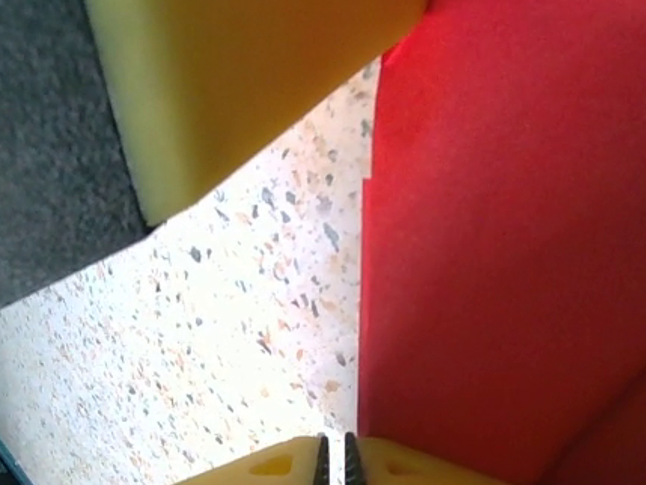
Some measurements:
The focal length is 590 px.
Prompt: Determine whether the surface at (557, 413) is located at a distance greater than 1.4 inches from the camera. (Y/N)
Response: Y

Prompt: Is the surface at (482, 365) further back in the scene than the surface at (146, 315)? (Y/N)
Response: N

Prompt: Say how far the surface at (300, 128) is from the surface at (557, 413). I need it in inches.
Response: 2.0

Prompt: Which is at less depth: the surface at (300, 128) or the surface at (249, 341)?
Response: surface at (300, 128)

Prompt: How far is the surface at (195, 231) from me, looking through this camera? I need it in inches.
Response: 4.7

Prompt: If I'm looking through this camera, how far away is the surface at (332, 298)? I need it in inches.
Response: 3.7

